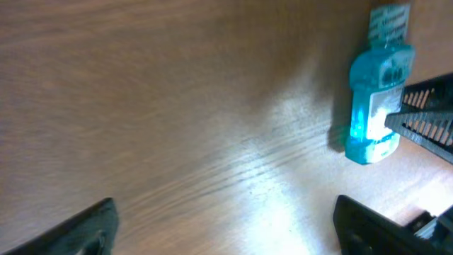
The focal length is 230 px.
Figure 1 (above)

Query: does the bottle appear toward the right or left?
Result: right
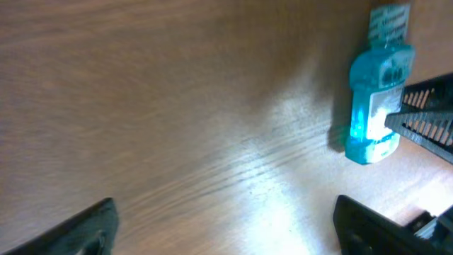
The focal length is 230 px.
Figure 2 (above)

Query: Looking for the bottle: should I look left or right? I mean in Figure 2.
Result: right
